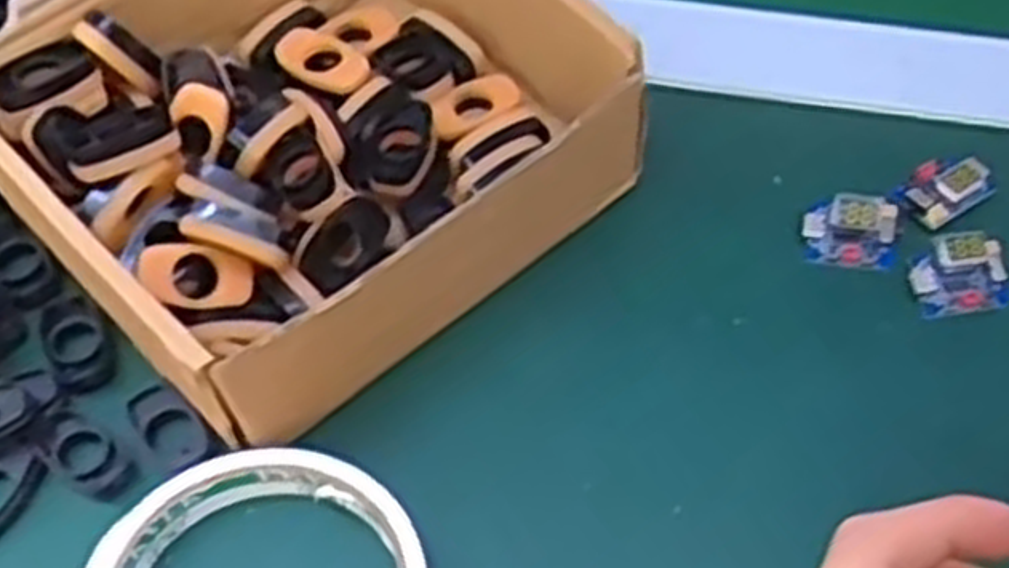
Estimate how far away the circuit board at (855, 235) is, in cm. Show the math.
Edges: (800, 231), (898, 231)
Physical span ≈ 3.3 cm
Apparent span = 898 − 800 = 98 px
Focal length ≈ 1250 px
Distance from the camera = focal length × physical span / apparent span = 1250 × 3.3 / 98 = 42.1 cm
